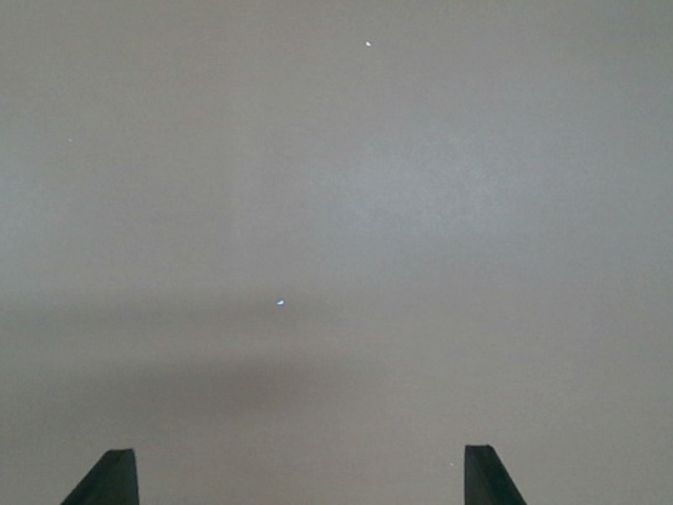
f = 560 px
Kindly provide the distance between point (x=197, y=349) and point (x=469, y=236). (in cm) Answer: 32.4 cm
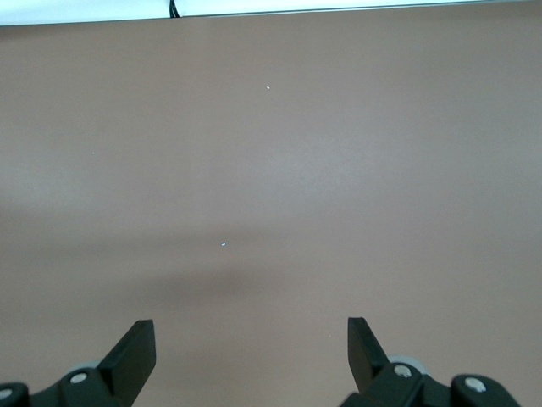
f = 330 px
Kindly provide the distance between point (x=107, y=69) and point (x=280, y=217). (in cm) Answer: 41.4 cm
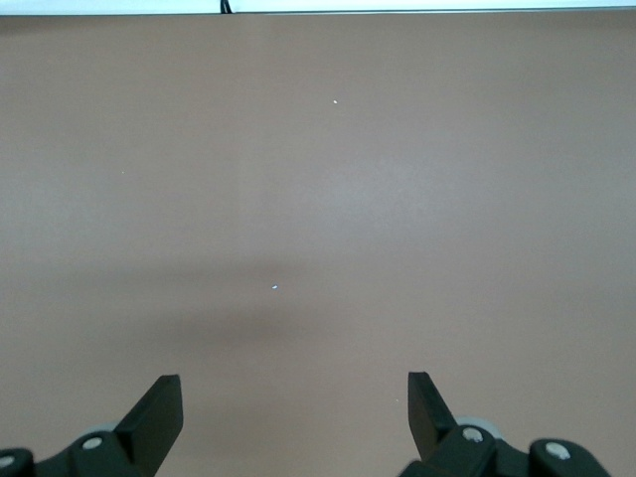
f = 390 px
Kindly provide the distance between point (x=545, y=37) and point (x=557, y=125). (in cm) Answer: 13.6 cm
